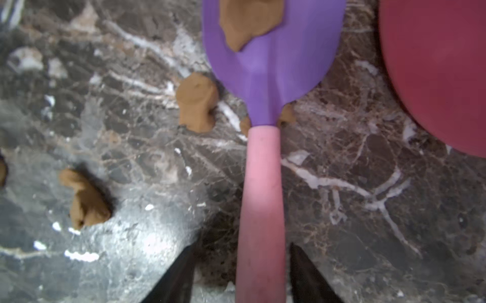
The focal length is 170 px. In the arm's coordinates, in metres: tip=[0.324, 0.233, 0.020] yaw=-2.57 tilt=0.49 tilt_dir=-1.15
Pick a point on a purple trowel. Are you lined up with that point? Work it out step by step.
Purple trowel: at (269, 74)
Where the gripper would land: (241, 252)
Offset right in the picture ≈ 0.014 m
Offset up in the picture ≈ 0.092 m
Picture right, in the arm's axes = (cos(yaw), sin(yaw)) = (cos(-2.57), sin(-2.57)) = (-0.841, -0.541)
Picture up, in the arm's axes = (-sin(yaw), cos(yaw)) = (0.541, -0.841)
Move = offset right × picture right + offset up × picture up = 0.014 × (-0.841, -0.541) + 0.092 × (0.541, -0.841) = (0.038, -0.085) m
Target = tip + move = (0.324, 0.233) + (0.038, -0.085) = (0.362, 0.148) m
Length of the move = √(0.038² + (-0.085)²) = 0.093 m
Lined up (within 0.02 m)? 0.093 ≥ 0.02, so no
